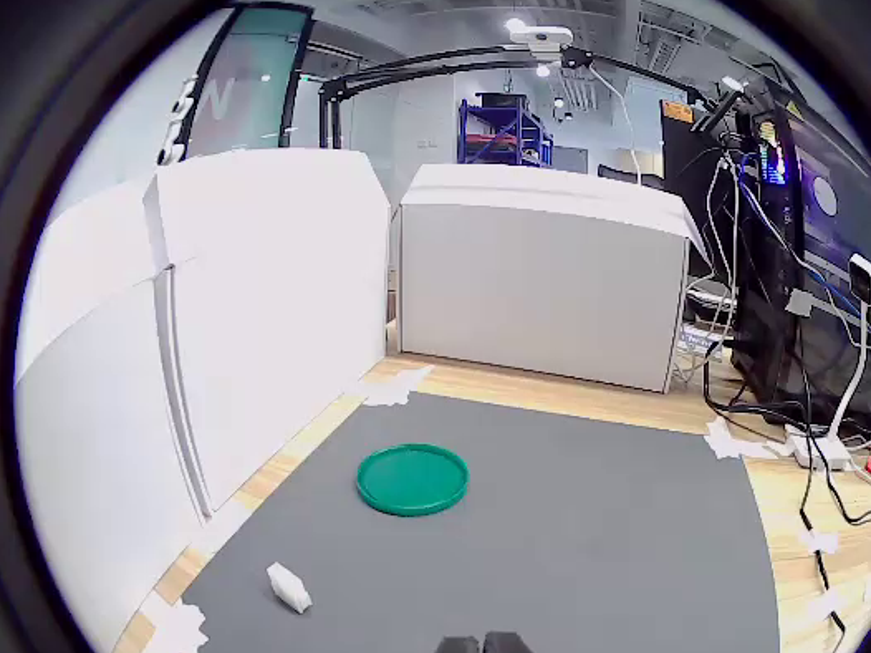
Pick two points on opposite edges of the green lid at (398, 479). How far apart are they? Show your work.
True size: about 8.6 cm
Edge pixels: (356, 479), (467, 479)
Size in the image = 467 - 356 = 111 px
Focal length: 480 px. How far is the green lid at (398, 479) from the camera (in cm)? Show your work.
Depth = focal length * true size / size in the image = 480 * 8.6 / 111 = 37.2 cm
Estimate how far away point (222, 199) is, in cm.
25.2
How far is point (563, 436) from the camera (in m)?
0.426
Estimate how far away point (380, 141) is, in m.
3.660
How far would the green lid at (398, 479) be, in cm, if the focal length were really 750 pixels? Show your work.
Depth = focal length * true size / size in the image = 750 * 8.6 / 111 = 58.1 cm
